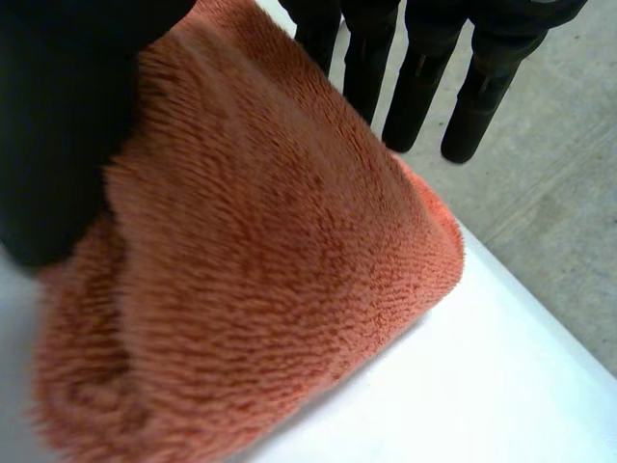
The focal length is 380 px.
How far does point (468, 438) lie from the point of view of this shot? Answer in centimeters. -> Depth: 15.4 centimeters.
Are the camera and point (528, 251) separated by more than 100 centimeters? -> No
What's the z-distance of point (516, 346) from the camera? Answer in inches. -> It's about 11.3 inches away.
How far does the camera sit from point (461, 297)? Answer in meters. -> Estimated at 0.293 meters.
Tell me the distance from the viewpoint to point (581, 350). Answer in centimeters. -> It's 49.2 centimeters away.
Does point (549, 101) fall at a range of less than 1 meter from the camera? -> Yes
